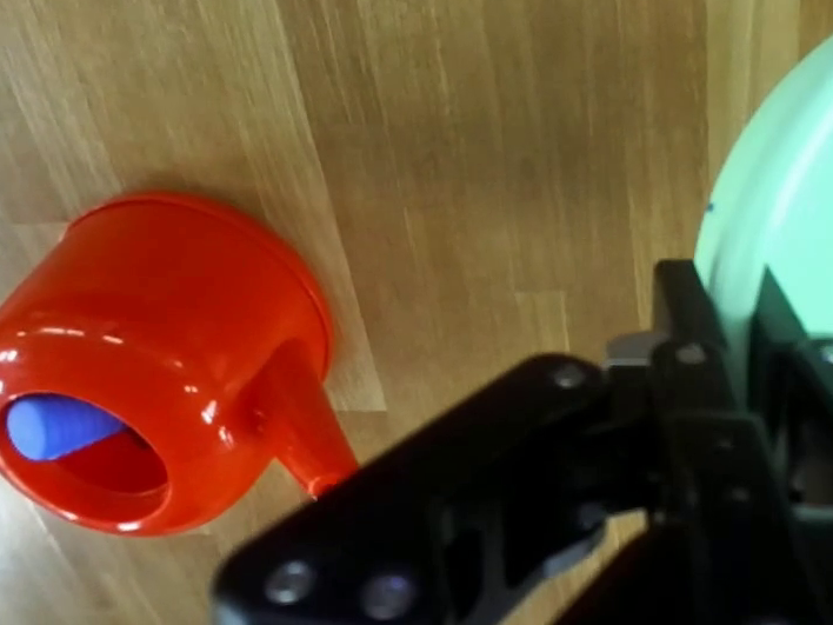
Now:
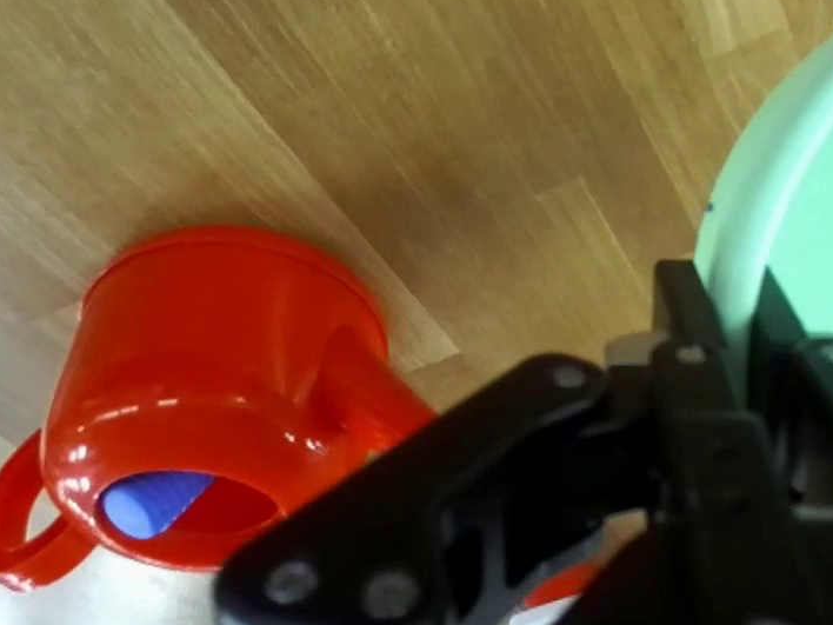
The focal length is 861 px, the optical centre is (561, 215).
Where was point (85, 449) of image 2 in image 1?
[16, 353]
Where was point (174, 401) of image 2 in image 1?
[118, 342]
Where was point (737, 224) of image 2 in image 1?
moved
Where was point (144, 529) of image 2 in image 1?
[35, 450]
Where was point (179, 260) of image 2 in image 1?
[178, 220]
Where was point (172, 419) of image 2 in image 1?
[109, 357]
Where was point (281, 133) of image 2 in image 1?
[319, 147]
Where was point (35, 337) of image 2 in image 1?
[8, 239]
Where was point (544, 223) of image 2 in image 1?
[512, 319]
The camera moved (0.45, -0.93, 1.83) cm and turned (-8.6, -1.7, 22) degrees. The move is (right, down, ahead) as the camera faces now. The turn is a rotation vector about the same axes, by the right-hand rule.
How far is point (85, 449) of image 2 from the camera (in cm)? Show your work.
In image 1: (16, 353)
Lens distortion: small
Without the rotation = (16, 353) rotated by (8.6, 1.7, -22) degrees = (128, 404)
Shift in y = 404 - 449 = -45 px
Pixels from centre = 404 - 215 = 189 px
Depth = (focal length × move down - pixels from centre × move ahead) / shift = (861 × (-0.93) - 189 × 1.83) / (-45) = (-800.73 - 345.87) / (-45) = -1146.6 / (-45) = 25.5 cm
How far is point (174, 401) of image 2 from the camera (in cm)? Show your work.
In image 1: (118, 342)
Lens distortion: small
Without the rotation = (118, 342) rotated by (8.6, 1.7, -22) degrees = (212, 360)
Shift in y = 360 - 401 = -41 px
Pixels from centre = 360 - 215 = 145 px
Depth = (focal length × move down - pixels from centre × move ahead) / shift = (861 × (-0.93) - 145 × 1.83) / (-41) = (-800.73 - 265.35) / (-41) = -1066.08 / (-41) = 26.0 cm
